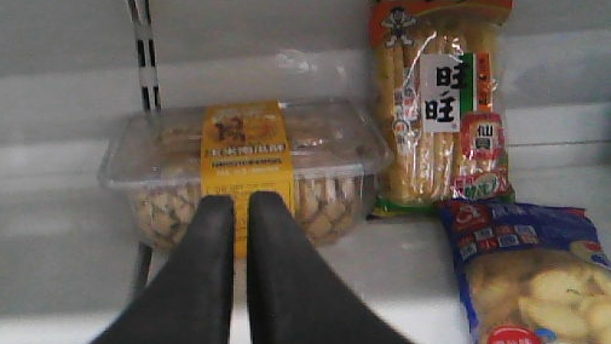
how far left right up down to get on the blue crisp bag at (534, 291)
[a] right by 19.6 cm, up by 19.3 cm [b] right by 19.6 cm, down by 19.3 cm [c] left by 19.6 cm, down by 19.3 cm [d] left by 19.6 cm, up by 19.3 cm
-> [b] right by 19.6 cm, down by 19.3 cm
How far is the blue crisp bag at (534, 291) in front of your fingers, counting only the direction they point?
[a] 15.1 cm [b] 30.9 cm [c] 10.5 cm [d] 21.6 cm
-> [d] 21.6 cm
